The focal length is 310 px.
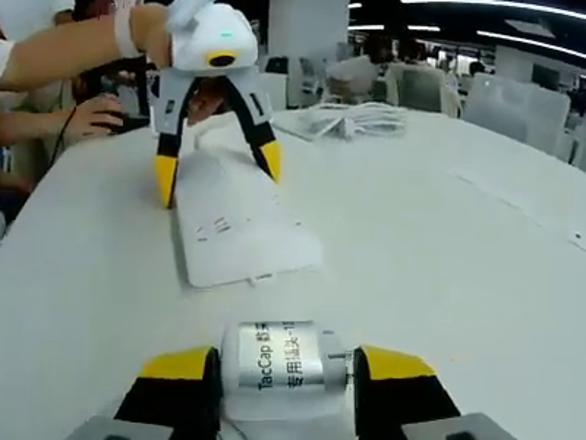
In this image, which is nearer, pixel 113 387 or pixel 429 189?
pixel 113 387

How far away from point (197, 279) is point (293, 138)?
1.269 ft

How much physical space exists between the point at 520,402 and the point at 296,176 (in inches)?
12.56

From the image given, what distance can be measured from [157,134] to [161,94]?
1.51 inches

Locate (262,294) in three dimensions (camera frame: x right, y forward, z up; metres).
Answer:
(-0.019, 0.188, -0.046)

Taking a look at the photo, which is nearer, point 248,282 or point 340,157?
point 248,282

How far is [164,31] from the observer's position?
25.1cm

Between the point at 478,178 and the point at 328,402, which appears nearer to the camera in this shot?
the point at 328,402

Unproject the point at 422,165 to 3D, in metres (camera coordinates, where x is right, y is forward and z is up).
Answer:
(0.197, 0.437, 0.083)

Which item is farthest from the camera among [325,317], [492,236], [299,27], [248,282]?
[299,27]

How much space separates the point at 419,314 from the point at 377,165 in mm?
282

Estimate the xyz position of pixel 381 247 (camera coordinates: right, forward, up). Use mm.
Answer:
(71, 240, -22)

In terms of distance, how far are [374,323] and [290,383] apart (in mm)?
85

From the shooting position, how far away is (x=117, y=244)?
22.6cm

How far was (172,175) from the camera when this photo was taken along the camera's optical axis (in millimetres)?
274

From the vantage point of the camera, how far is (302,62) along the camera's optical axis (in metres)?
4.147

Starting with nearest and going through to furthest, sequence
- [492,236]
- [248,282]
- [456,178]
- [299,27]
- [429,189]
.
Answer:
[248,282] < [492,236] < [429,189] < [456,178] < [299,27]

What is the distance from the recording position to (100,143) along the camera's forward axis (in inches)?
20.17

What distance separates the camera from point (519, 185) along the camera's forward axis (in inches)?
15.59

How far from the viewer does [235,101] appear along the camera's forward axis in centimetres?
30.3

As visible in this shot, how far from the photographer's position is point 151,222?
0.260 m

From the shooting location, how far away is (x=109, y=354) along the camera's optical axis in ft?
0.443

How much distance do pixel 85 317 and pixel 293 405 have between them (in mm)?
139
